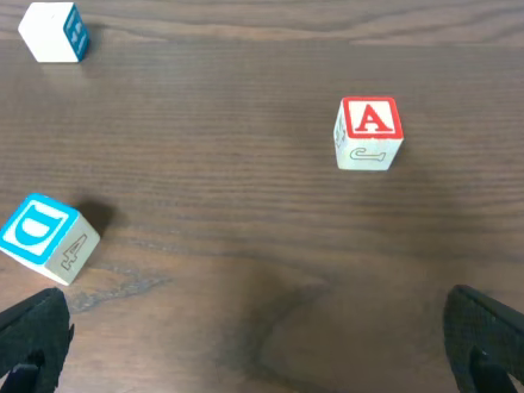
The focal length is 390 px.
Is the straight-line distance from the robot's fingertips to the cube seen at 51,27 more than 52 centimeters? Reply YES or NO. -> NO.
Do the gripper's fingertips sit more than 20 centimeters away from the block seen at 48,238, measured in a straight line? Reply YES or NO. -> NO.
